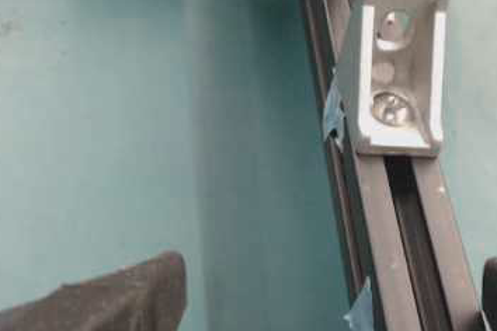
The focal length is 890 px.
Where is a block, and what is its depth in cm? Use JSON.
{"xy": [400, 66], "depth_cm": 20.0}
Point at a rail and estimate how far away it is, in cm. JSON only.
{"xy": [419, 328], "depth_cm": 16.1}
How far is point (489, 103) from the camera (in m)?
0.266
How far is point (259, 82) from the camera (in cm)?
25.2
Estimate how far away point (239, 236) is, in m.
0.214
